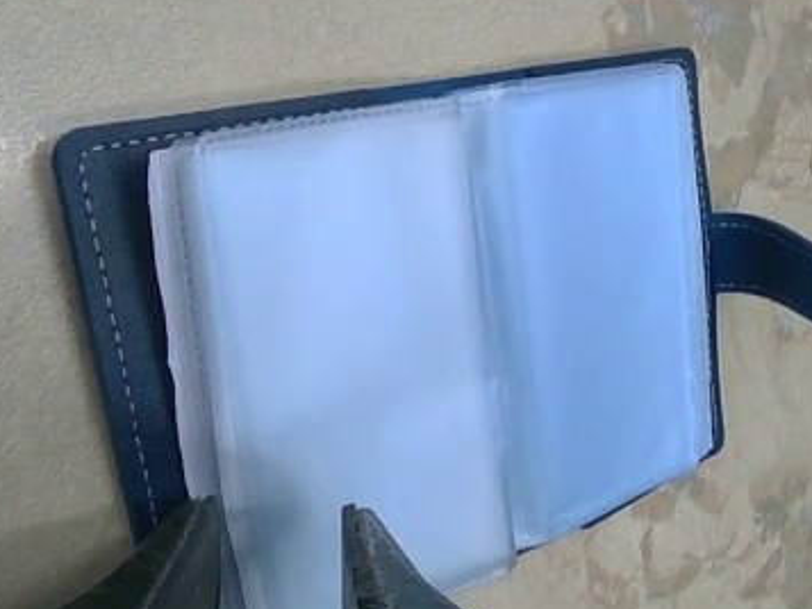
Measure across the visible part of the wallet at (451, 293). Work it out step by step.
True span ≈ 10.3 cm
Opposite edges: (353, 93), (568, 532)
Apparent span = √((568 - 353)² + (532 - 93)²) = 489 px
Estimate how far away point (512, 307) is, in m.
0.177
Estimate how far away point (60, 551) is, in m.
0.142
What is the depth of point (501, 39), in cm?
18.3
